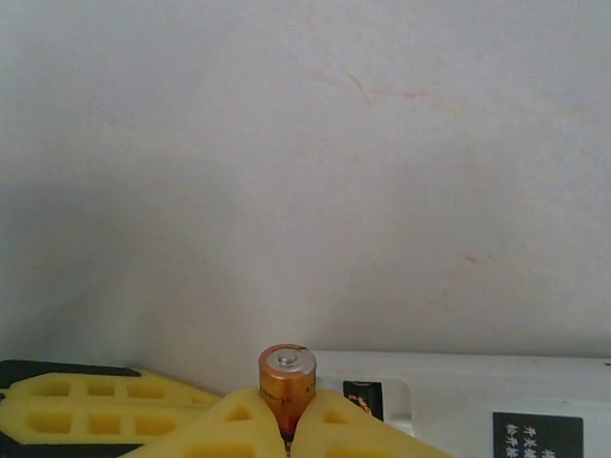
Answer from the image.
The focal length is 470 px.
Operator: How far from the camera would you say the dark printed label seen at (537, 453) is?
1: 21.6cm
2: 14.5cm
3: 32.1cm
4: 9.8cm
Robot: 4
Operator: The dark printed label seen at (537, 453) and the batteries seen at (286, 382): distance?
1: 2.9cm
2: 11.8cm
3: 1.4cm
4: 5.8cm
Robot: 4
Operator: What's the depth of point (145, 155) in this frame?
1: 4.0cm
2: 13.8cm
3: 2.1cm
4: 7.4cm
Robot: 2
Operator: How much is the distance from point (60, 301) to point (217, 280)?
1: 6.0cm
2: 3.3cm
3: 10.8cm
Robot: 1
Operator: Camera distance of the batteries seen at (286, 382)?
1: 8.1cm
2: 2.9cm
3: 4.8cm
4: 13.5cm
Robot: 1
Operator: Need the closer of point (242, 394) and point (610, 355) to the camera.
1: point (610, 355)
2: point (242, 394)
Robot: 2
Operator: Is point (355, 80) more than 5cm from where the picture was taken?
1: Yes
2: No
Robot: 1
